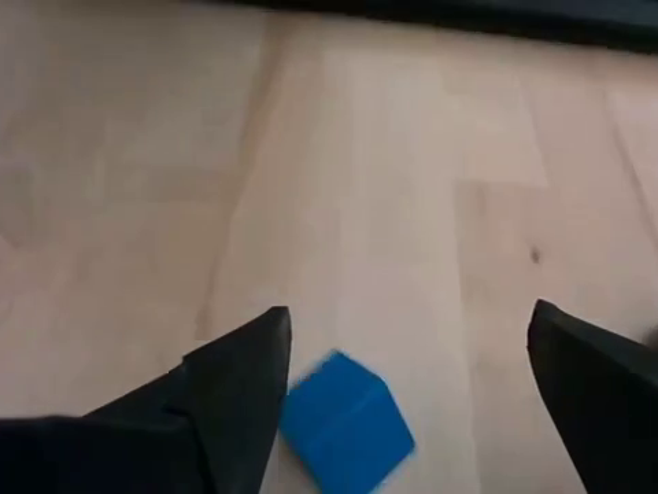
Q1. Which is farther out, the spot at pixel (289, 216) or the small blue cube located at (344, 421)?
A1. The spot at pixel (289, 216)

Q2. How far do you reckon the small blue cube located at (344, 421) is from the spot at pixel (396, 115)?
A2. 0.147 m

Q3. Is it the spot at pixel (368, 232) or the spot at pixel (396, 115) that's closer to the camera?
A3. The spot at pixel (368, 232)

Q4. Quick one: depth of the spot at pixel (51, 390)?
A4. 0.141 m

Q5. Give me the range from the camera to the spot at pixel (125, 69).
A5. 0.217 m

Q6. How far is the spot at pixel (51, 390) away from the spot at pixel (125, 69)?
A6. 0.148 m

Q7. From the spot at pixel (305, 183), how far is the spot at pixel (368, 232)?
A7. 0.035 m

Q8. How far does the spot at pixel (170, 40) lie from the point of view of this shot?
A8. 0.230 m

